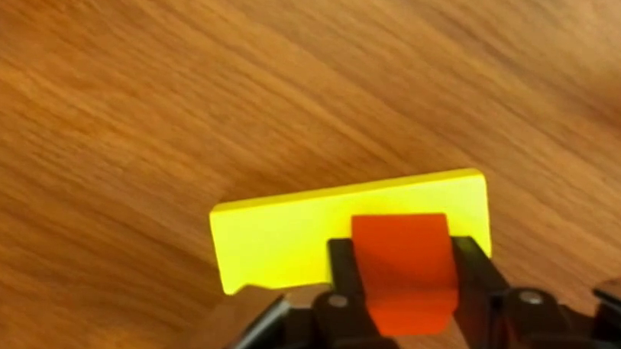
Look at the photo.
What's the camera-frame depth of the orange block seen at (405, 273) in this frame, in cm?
16 cm
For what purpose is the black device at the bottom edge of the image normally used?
Grasping and moving objects
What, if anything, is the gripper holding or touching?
The gripper is holding a red-orange block between its jaws.
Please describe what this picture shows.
A dark gripper holds a red-orange block above or on a flat yellow rectangular block resting on a wood-grain surface.
